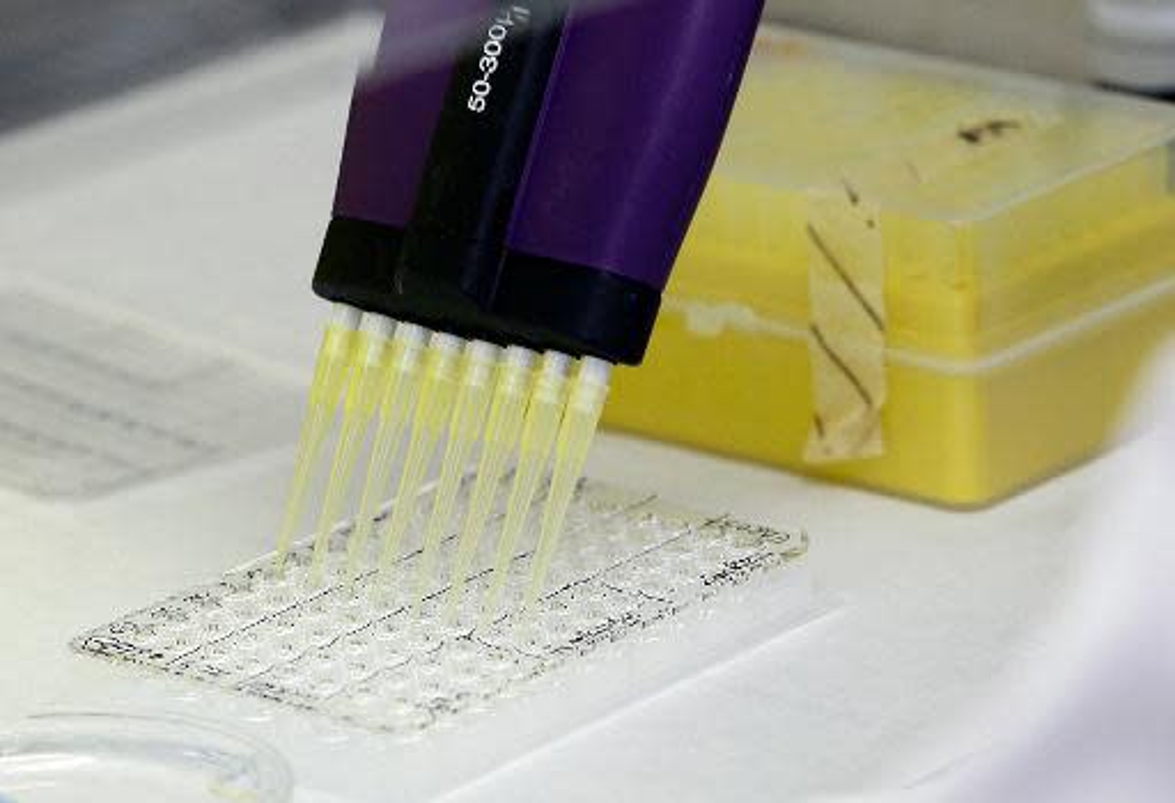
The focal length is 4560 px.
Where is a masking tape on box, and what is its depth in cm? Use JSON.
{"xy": [845, 326], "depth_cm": 96.4}
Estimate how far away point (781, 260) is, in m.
0.978
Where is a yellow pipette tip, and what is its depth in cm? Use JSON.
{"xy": [492, 462], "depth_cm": 88.5}
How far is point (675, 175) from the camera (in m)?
0.864
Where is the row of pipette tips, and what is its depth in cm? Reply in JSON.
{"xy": [467, 427], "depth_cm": 88.0}
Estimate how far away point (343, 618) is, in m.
0.881
